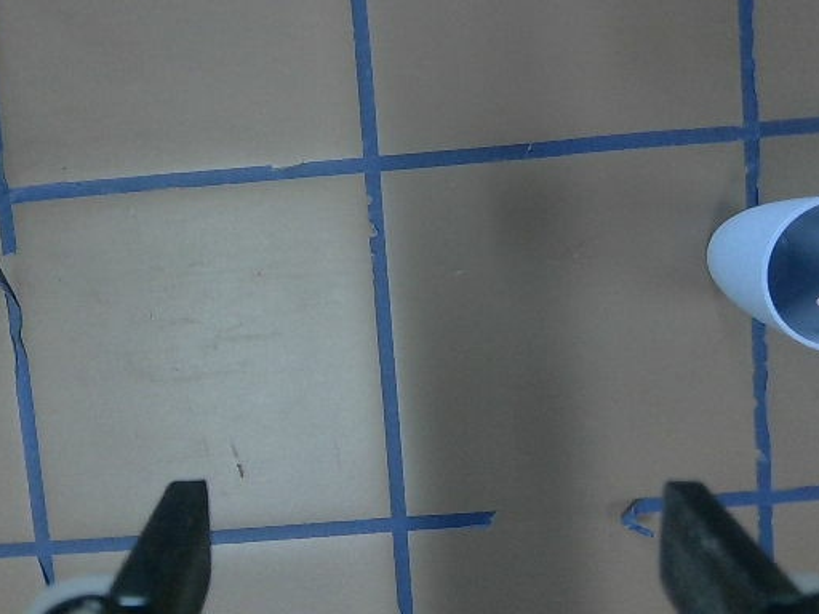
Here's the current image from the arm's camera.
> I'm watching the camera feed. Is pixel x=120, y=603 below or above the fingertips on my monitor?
below
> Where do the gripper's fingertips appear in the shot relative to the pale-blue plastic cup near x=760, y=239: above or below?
below
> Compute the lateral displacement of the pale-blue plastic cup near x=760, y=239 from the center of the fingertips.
19.1 cm to the right
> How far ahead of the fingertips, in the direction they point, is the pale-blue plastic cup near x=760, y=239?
23.1 cm
